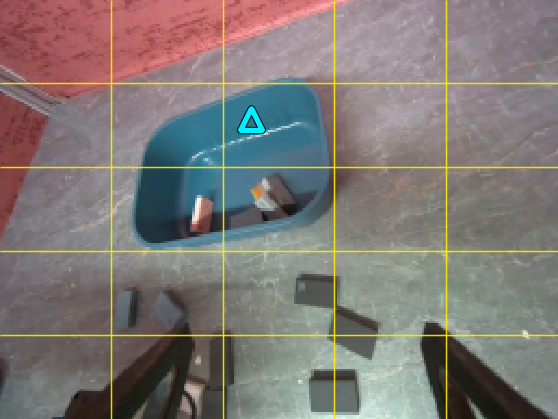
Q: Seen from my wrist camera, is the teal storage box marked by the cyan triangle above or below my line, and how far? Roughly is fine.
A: up by 4 centimeters
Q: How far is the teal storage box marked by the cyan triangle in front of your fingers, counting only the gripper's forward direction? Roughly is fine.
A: 27 centimeters
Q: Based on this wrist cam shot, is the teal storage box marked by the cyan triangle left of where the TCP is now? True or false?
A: true
